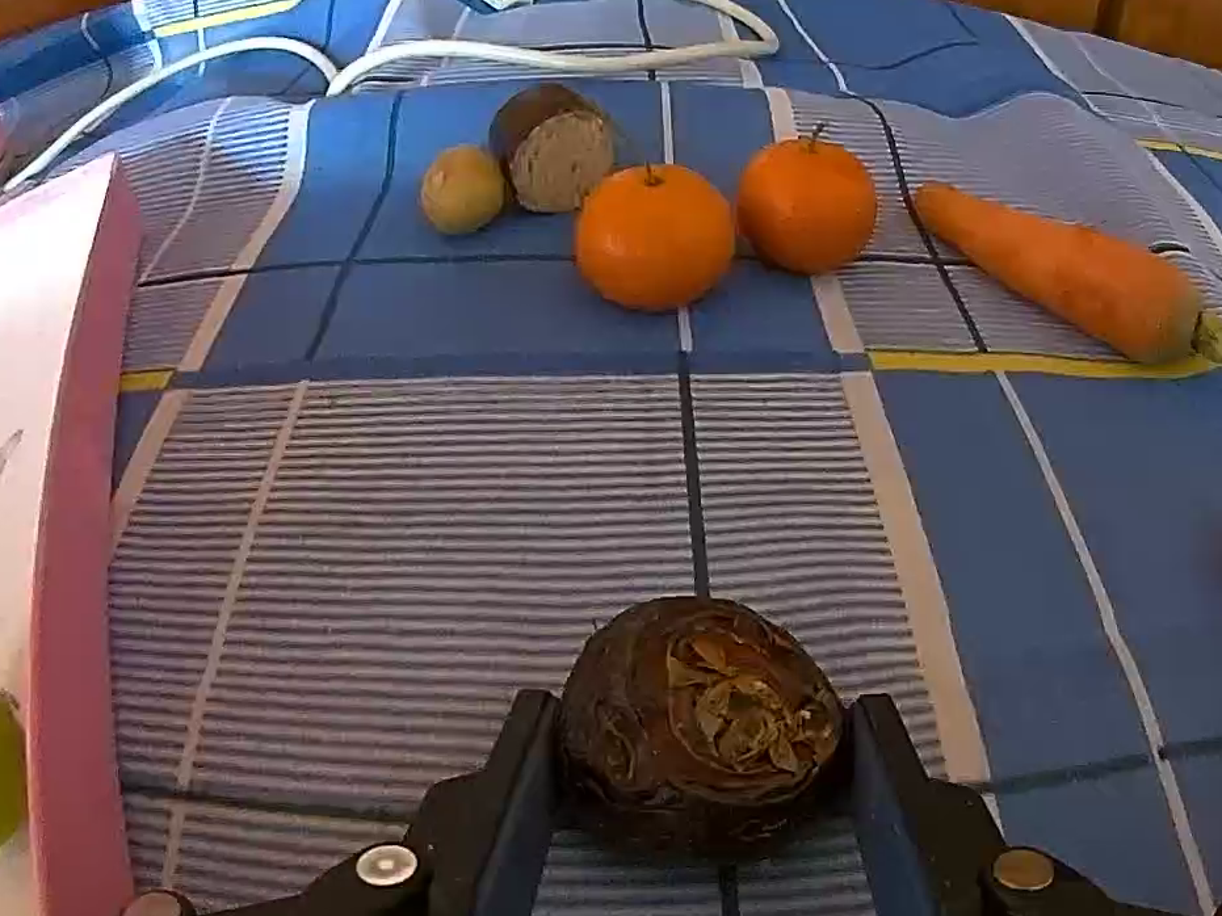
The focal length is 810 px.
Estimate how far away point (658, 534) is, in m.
0.154
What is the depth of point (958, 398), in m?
0.185
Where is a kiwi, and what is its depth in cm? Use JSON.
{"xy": [462, 188], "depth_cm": 21.1}
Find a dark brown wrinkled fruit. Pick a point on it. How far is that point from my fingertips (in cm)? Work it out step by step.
Where the fingertips would meet: at (698, 710), depth: about 13.1 cm
Dark brown wrinkled fruit: at (702, 742), depth: about 10.4 cm
Forward = object depth - fingertip depth = 10.4 - 13.1 = -2.7 cm
Right of the fingertips: about 0.1 cm
Down from the fingertips: about -0.3 cm
Straight-line distance = sqrt(forward^2 + right^2 + down^2) = sqrt((-2.7)^2 + 0.1^2 + (-0.3)^2) = 2.7 cm
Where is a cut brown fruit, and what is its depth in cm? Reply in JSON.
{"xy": [554, 148], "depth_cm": 21.6}
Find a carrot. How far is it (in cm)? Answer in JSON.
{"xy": [1063, 269], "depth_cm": 19.8}
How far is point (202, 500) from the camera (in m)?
0.152
